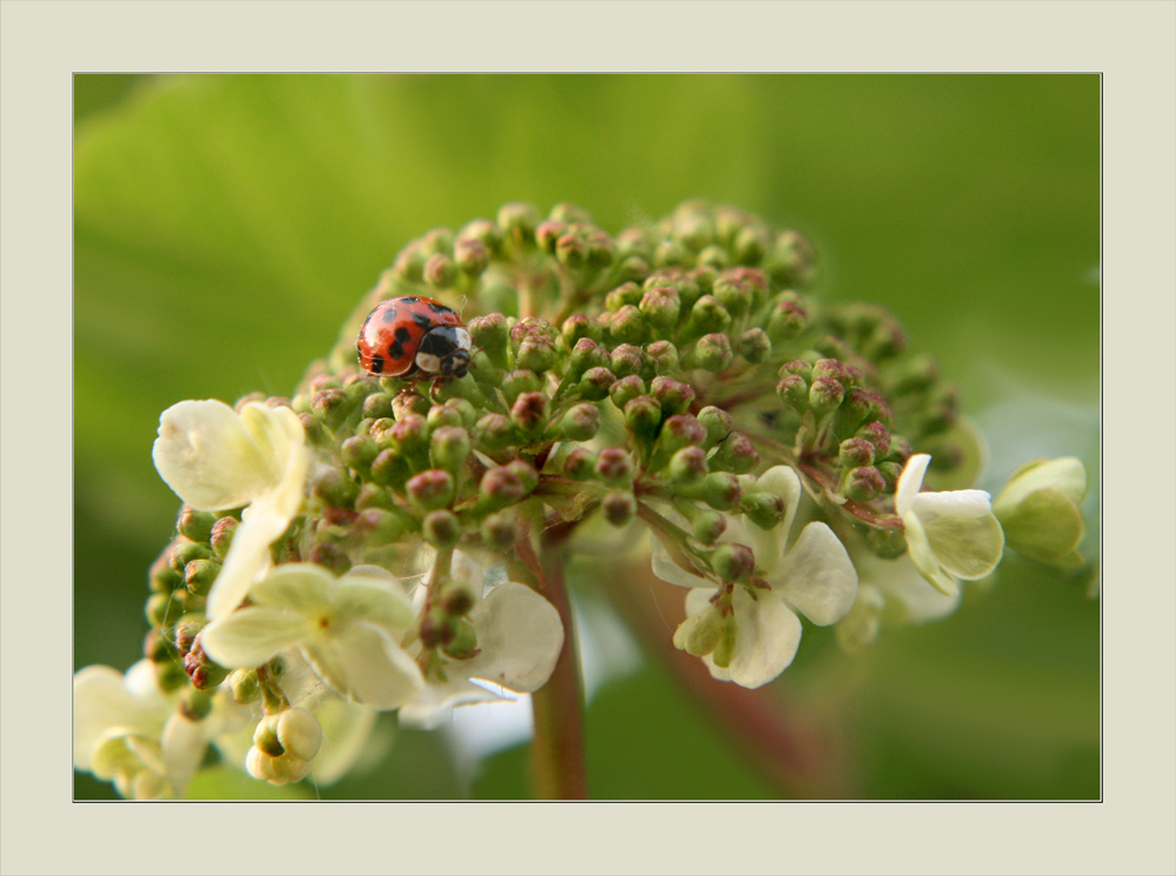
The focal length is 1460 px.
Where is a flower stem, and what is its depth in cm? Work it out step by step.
Location: (558, 689)
Endpoints: (548, 539), (562, 797)
Apparent size = √((562 - 548)² + (797 - 539)²) = 258 px
True size ≈ 1.7 cm
Distance from the camera = focal length × true size / apparent size = 1460 × 1.7 / 258 = 9.6 cm
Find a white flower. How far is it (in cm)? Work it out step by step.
Location: (327, 629)
Endpoints: (209, 624), (414, 662)
Apparent size = √((414 - 209)² + (662 - 624)²) = 208 px
True size ≈ 1.1 cm
Distance from the camera = focal length × true size / apparent size = 1460 × 1.1 / 208 = 7.7 cm
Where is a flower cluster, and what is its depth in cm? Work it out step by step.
Location: (533, 463)
Endpoints: (81, 675), (949, 386)
Apparent size = √((949 - 81)² + (675 - 386)²) = 915 px
True size ≈ 5.5 cm
Distance from the camera = focal length × true size / apparent size = 1460 × 5.5 / 915 = 8.8 cm
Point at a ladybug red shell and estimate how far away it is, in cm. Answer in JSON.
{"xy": [413, 340], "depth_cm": 8.7}
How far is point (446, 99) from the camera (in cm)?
13.4
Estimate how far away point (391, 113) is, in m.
0.134
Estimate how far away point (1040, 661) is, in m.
0.128
